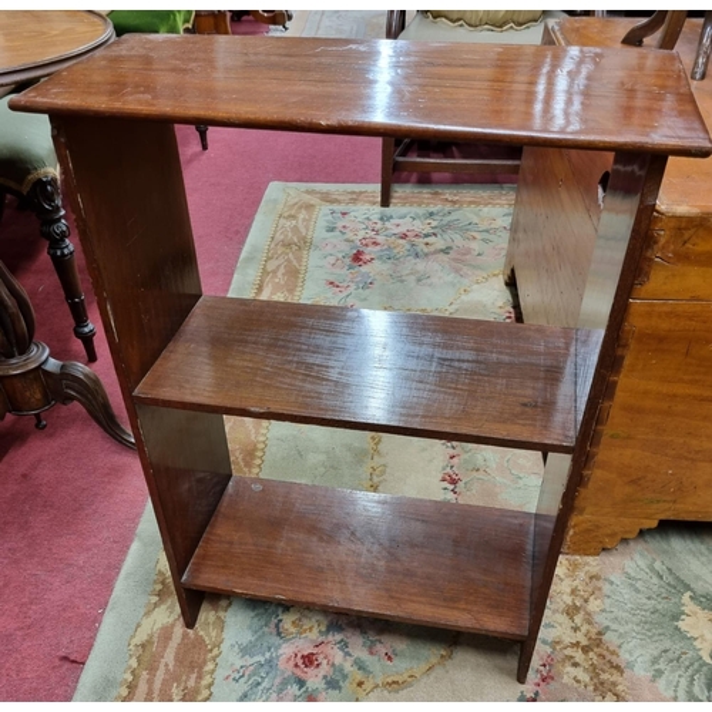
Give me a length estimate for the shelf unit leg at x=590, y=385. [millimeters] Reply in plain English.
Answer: Lengthwise, the shelf unit leg at x=590, y=385 comes in at around 779 millimeters.
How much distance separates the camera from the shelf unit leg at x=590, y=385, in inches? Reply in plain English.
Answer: From where the picture was taken, the shelf unit leg at x=590, y=385 is about 60.3 inches away.
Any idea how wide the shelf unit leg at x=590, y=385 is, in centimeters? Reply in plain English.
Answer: In reality, the shelf unit leg at x=590, y=385 is 20.1 centimeters wide.
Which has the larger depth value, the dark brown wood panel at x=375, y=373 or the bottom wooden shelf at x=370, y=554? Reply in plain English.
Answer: In terms of distance to the camera, between the dark brown wood panel at x=375, y=373 and the bottom wooden shelf at x=370, y=554 the larger belongs to the bottom wooden shelf.
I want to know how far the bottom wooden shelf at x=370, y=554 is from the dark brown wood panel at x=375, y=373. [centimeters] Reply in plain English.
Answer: A string stretched from the bottom wooden shelf at x=370, y=554 to the dark brown wood panel at x=375, y=373 would measure 43.0 centimeters.
